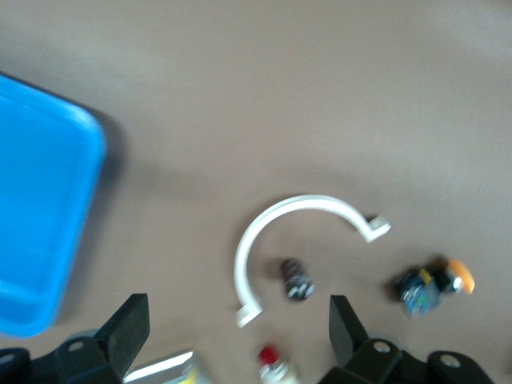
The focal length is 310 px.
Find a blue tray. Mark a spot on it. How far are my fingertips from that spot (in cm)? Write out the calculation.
Where the fingertips would meet: pixel (239, 312), depth: about 16.4 cm
Blue tray: pixel (52, 142), depth: about 32.0 cm
Forward = object depth - fingertip depth = 32.0 - 16.4 = 15.6 cm
Right of the fingertips: about -20.4 cm
Down from the fingertips: about -11.8 cm
Straight-line distance = sqrt(forward^2 + right^2 + down^2) = sqrt(15.6^2 + (-20.4)^2 + (-11.8)^2) = 28.3 cm
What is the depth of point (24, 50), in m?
0.301
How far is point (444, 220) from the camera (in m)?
0.357
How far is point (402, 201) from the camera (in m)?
0.350
